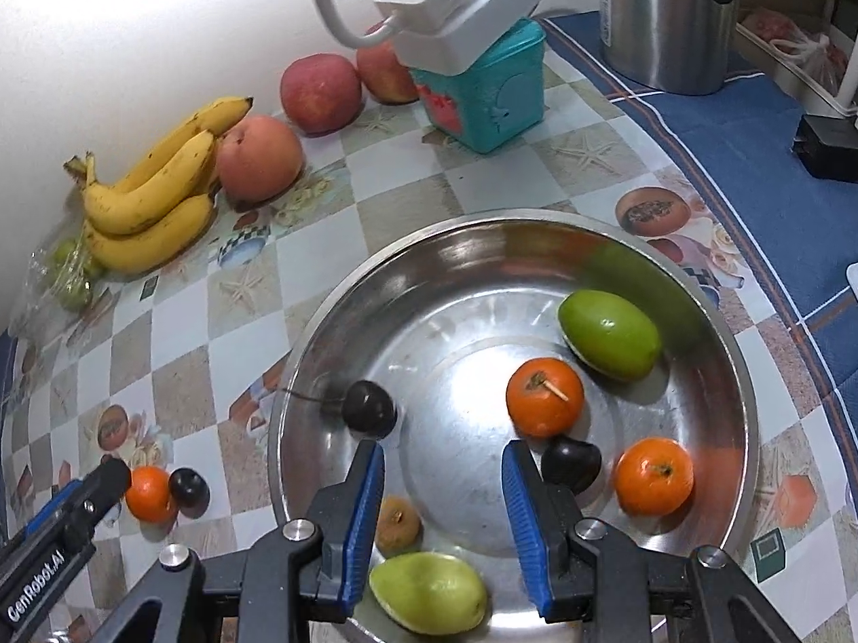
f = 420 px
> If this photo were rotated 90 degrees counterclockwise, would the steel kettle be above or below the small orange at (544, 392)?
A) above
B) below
A
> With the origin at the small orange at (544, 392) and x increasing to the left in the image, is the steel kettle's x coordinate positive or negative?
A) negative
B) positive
A
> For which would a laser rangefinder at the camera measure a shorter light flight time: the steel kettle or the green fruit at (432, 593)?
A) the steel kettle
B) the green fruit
B
